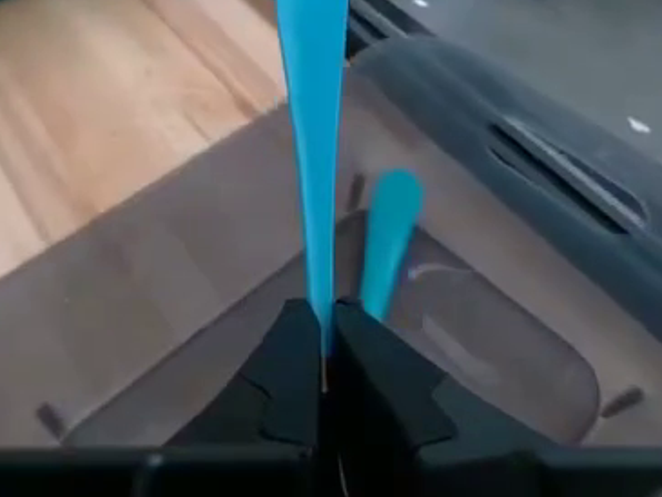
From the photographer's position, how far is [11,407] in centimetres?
19.4

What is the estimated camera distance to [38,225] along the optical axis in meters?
0.235

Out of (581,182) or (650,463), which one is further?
(581,182)

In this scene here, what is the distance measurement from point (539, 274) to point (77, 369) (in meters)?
0.185

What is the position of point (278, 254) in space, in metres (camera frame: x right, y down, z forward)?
(-0.022, 0.002, 0.243)

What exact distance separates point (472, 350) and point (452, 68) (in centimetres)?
14.8

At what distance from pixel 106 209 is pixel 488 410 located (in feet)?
0.695

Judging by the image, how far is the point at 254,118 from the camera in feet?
0.934

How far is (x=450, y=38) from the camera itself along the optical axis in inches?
67.29

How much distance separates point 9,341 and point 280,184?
0.128 metres

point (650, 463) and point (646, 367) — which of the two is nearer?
point (650, 463)

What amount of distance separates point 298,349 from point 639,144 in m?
1.688

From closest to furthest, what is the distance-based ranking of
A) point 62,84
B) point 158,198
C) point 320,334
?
1. point 320,334
2. point 158,198
3. point 62,84

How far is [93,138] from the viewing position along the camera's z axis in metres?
0.265

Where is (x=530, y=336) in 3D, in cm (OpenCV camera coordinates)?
(7.6, 3.3, 23.6)

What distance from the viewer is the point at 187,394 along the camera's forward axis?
20.5 centimetres

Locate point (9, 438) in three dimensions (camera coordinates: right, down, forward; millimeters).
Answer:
(-107, 63, 189)

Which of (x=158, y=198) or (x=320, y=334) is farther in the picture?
(x=158, y=198)

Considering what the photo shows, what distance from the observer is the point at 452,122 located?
287 mm

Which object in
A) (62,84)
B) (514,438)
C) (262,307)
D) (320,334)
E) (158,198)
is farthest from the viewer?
(62,84)

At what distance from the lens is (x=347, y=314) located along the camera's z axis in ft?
0.329

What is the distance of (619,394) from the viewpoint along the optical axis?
22.6 centimetres
